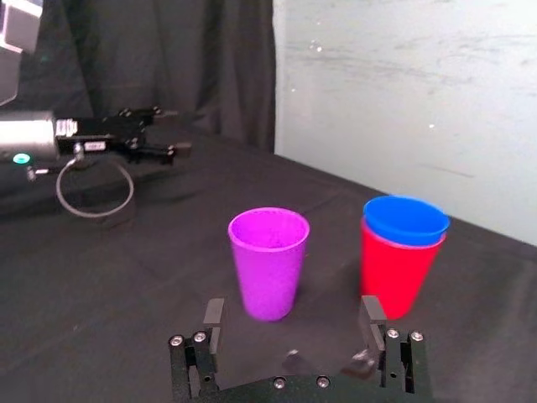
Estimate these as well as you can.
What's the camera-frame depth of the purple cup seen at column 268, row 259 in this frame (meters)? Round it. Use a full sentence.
The distance from the camera to the purple cup seen at column 268, row 259 is 0.24 m.

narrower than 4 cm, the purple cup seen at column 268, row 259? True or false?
false

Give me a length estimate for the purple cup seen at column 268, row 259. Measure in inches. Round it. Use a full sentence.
The true length of the purple cup seen at column 268, row 259, not its pixel size, is 4 in.

